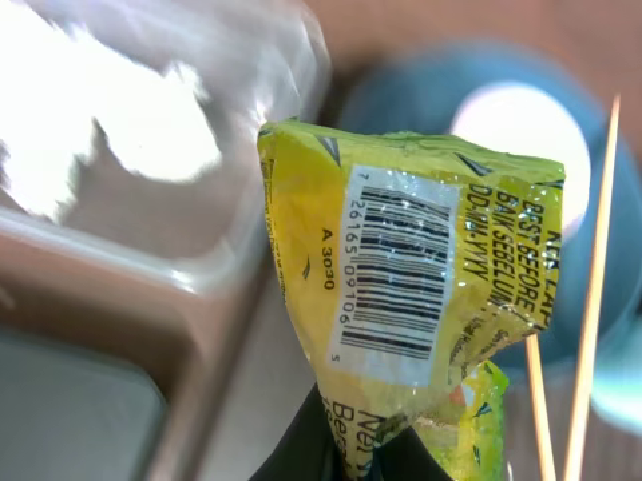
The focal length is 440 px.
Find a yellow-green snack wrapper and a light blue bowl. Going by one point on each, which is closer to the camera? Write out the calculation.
Yellow-green snack wrapper: at (412, 215), depth ~ 7.1 cm
Light blue bowl: at (409, 98), depth ~ 27.7 cm
Compare the depths: 7.1 < 27.7
Closer: yellow-green snack wrapper
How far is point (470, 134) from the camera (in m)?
0.219
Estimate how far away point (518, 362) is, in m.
0.244
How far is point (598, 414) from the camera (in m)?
0.287
